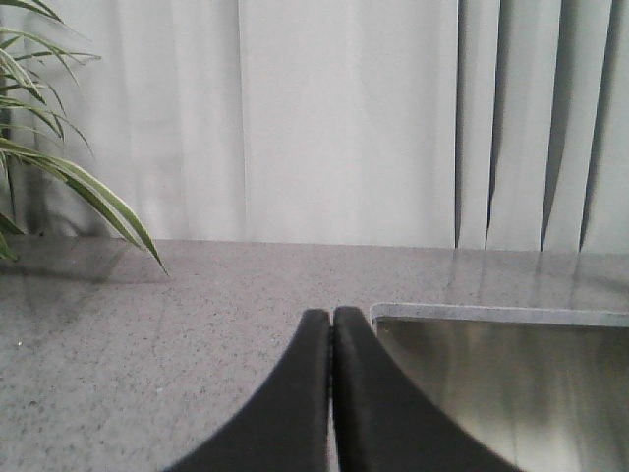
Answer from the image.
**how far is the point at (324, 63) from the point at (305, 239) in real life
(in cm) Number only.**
22.8

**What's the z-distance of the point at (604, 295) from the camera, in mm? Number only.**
509

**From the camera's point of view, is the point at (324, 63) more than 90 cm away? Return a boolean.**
False

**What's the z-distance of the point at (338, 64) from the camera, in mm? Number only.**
596

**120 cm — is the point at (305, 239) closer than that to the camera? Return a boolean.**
True

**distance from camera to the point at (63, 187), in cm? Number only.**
65.6

